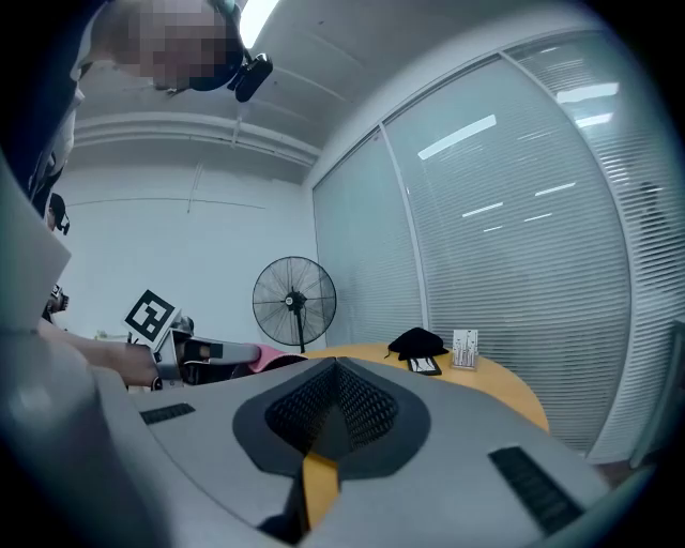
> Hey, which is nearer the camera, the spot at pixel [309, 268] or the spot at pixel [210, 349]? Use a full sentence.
Of the spot at pixel [309, 268] and the spot at pixel [210, 349], nearest the camera position is the spot at pixel [210, 349].
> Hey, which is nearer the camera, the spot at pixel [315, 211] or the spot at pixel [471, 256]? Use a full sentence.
Of the spot at pixel [315, 211] and the spot at pixel [471, 256], nearest the camera position is the spot at pixel [471, 256].
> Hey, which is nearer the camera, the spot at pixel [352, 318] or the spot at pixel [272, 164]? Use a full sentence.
Of the spot at pixel [352, 318] and the spot at pixel [272, 164], nearest the camera position is the spot at pixel [352, 318].
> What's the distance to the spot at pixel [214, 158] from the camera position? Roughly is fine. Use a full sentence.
The camera is separated from the spot at pixel [214, 158] by 1.3 m.
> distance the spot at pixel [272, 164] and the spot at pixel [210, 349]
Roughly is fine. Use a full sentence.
Taking depth into account, the spot at pixel [272, 164] and the spot at pixel [210, 349] are 2.3 m apart.
